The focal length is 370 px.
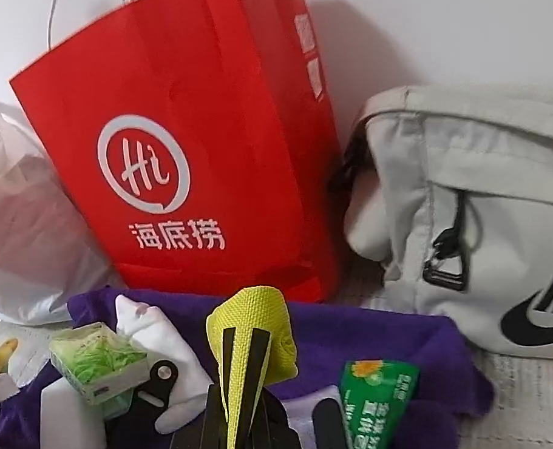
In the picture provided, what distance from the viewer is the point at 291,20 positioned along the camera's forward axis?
0.765 ft

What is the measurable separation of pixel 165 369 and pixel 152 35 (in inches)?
9.23

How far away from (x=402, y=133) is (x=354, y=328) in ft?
0.453

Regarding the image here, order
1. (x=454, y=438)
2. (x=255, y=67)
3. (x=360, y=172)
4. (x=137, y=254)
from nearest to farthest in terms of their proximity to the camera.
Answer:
1. (x=454, y=438)
2. (x=255, y=67)
3. (x=360, y=172)
4. (x=137, y=254)

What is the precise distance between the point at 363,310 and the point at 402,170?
0.333 ft

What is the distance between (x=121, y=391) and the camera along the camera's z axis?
22.4cm

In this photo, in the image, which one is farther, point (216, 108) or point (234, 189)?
point (234, 189)

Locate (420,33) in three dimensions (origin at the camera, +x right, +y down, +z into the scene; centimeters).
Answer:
(12.2, -16.4, 26.9)

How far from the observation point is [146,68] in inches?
8.61

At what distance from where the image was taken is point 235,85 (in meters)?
0.211

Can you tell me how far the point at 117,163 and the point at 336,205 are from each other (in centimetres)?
17.7

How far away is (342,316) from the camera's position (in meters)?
0.261

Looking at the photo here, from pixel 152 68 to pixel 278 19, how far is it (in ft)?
0.282

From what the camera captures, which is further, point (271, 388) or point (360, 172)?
point (360, 172)

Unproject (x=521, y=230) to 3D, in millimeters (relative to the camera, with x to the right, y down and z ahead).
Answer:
(147, -4, 190)

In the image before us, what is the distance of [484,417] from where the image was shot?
0.655ft

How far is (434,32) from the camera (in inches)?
10.38

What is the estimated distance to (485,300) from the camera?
21.3 cm

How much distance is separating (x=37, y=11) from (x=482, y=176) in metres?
0.474

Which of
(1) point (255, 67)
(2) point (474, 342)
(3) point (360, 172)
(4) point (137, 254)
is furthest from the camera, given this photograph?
(4) point (137, 254)

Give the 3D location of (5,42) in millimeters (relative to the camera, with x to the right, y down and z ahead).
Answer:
(-338, -267, 358)

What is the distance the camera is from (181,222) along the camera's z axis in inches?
11.28
